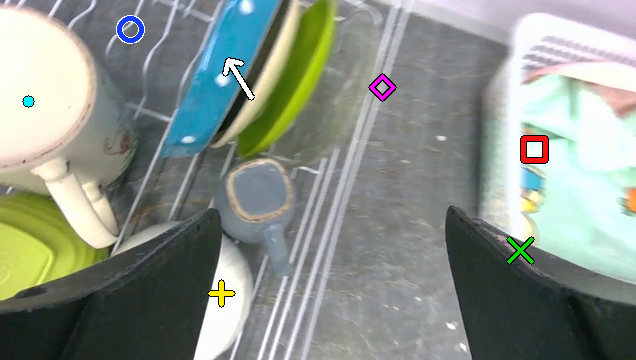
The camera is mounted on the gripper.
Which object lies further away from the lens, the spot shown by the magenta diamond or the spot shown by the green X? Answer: spot shown by the magenta diamond
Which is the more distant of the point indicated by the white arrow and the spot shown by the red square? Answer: spot shown by the red square
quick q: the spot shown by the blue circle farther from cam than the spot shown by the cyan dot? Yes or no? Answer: Yes
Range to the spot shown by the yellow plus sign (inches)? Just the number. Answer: 11.1
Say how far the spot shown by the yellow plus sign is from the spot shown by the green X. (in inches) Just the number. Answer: 9.0
